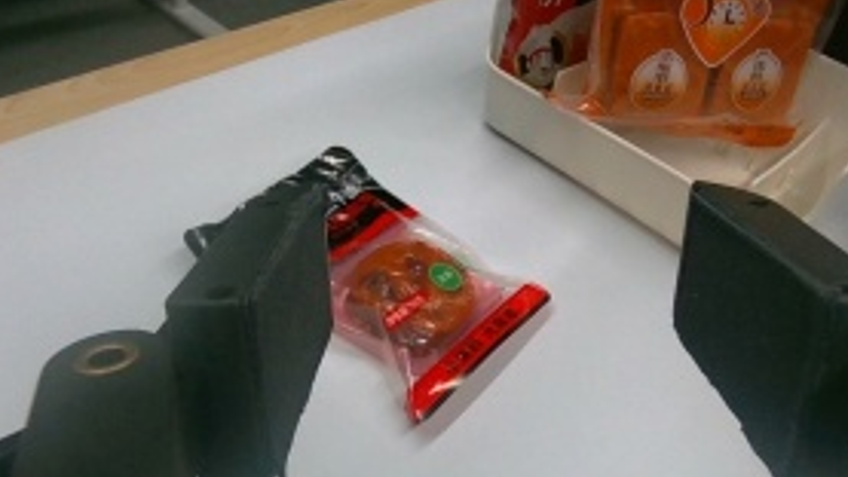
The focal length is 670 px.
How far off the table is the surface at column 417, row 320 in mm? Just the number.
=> 21
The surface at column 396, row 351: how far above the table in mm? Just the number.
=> 16
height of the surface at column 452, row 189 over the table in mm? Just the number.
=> 0
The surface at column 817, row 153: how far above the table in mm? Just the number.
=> 44
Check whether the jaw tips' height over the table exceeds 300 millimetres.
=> Nope
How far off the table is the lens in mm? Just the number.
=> 253
